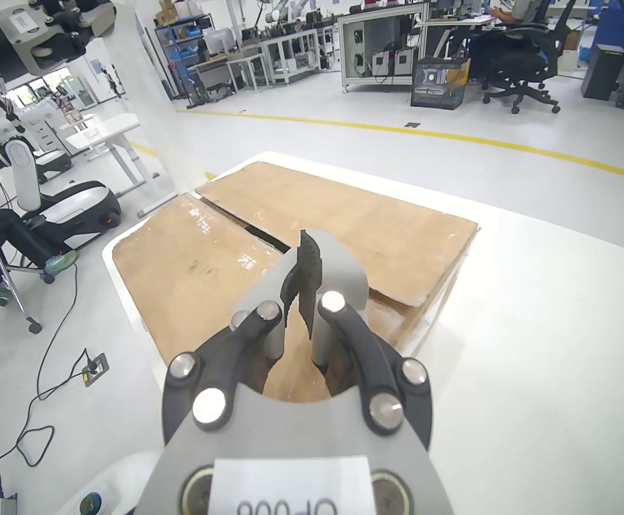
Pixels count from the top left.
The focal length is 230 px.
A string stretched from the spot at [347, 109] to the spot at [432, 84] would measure 36 inches.
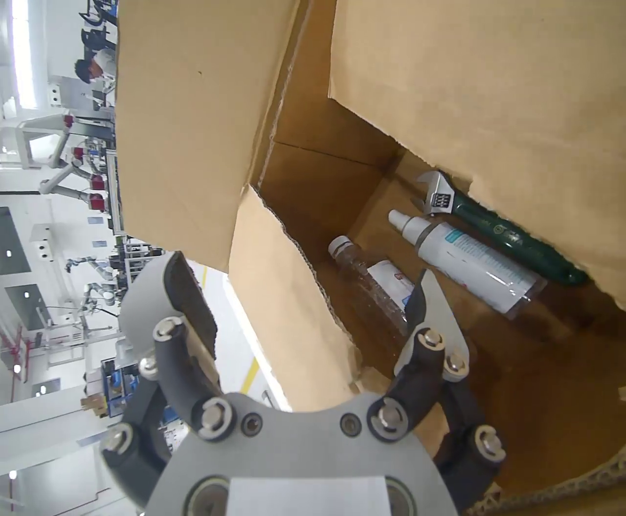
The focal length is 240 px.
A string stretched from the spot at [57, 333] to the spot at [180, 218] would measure 283 inches.
